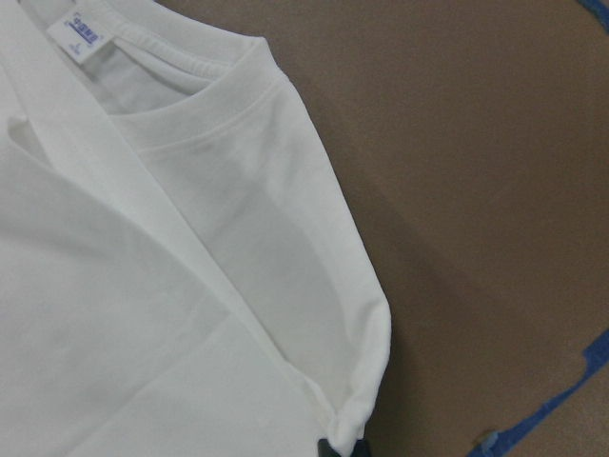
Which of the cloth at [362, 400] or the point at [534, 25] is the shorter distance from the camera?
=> The cloth at [362, 400].
